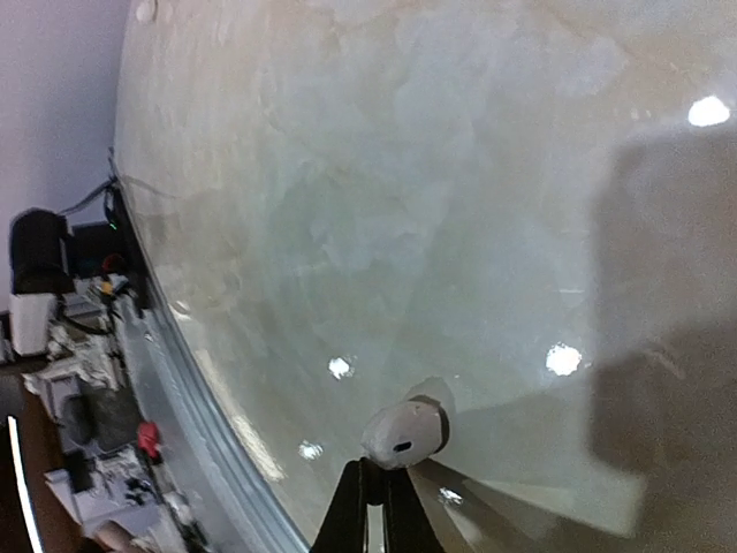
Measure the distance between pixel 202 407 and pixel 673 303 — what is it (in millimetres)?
281

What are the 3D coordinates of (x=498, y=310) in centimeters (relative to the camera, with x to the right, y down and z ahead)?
(2.4, 0.7, 7.2)

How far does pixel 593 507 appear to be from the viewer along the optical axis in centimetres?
6.0

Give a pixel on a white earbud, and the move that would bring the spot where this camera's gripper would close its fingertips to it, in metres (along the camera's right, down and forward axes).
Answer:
(403,433), offset (0.006, -0.017, -0.010)

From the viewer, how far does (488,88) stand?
6.4 centimetres

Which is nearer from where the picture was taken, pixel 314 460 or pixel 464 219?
pixel 464 219

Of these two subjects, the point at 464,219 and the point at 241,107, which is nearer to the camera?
the point at 464,219

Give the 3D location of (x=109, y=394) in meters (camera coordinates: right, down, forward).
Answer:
(-1.503, 0.689, 1.852)

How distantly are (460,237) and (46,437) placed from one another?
180.31 inches

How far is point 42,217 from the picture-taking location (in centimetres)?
30.9

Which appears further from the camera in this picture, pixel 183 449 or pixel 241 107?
pixel 183 449

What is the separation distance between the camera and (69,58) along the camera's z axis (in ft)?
1.194

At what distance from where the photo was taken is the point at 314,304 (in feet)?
0.387

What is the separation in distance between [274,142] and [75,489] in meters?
3.990

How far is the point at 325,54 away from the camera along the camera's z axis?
96mm

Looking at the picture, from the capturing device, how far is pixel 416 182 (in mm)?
82

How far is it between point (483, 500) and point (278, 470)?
12.0 centimetres

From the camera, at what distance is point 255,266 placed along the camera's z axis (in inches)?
5.71
